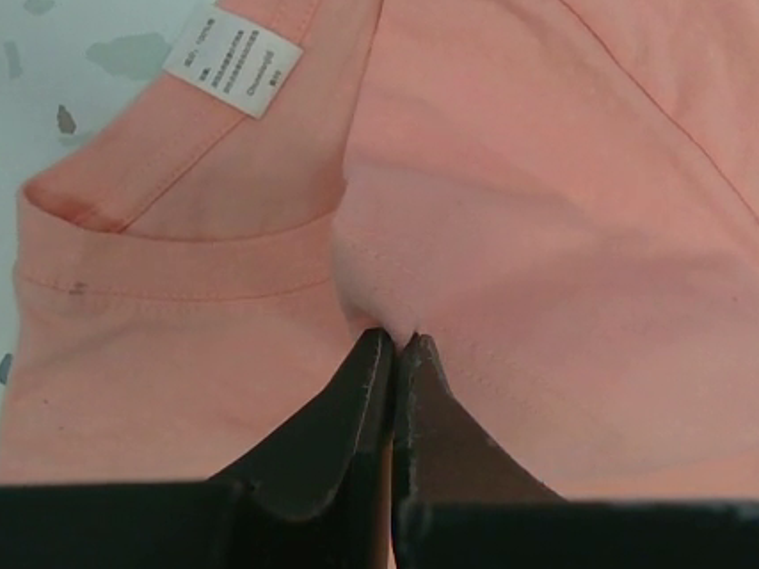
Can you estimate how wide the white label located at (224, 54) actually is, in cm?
3.3
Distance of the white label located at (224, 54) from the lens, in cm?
21.2
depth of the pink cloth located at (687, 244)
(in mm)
237
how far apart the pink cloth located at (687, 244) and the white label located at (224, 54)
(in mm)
164
